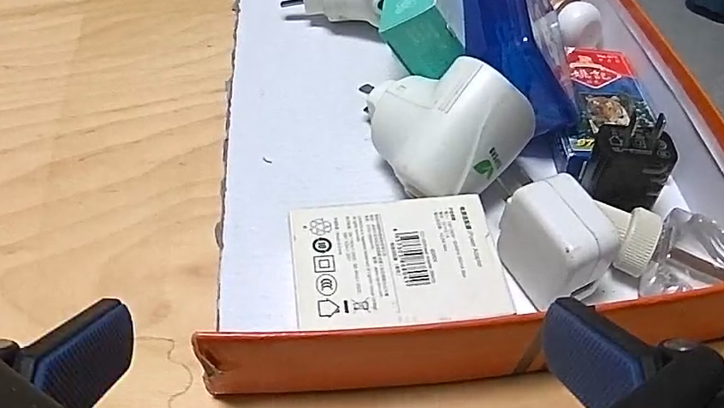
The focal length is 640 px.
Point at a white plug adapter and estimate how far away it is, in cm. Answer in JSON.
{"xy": [450, 135], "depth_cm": 25.0}
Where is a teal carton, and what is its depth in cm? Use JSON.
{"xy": [420, 3], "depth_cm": 27.9}
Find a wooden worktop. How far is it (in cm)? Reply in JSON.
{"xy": [1, 123], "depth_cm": 32.6}
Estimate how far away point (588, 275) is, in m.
0.23
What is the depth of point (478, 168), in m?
0.26
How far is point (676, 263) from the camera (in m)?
0.23
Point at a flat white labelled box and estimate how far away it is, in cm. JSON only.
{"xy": [394, 264], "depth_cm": 22.8}
